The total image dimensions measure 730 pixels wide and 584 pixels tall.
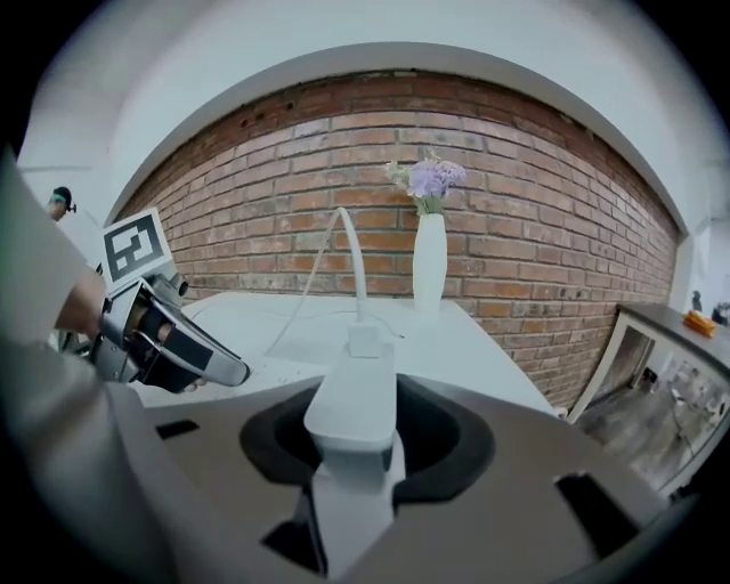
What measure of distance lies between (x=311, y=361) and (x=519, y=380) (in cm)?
27.6

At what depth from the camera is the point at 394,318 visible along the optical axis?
0.355 metres

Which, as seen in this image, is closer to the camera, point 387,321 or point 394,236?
point 387,321

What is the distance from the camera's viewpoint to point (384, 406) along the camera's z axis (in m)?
0.067

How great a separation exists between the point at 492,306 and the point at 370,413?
0.537m

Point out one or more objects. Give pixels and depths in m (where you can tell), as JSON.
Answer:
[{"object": "white block-shaped charger", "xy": [356, 392], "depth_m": 0.075}, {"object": "thin white cable", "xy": [358, 274]}]

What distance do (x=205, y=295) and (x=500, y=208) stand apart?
1114 millimetres

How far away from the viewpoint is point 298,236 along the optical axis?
474 mm

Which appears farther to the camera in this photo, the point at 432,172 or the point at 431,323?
the point at 431,323

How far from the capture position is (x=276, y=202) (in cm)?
45.5

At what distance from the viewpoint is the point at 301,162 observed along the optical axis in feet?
1.365

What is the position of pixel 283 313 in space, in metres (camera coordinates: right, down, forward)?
(-0.200, 0.052, 0.387)

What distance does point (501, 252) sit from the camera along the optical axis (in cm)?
41.0

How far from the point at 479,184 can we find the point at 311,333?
0.548 meters

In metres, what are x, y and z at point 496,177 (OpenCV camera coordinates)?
(0.357, -0.315, 0.358)

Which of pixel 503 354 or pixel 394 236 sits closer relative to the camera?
pixel 503 354

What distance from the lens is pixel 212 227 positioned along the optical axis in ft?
1.658

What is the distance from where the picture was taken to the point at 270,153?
41.6cm
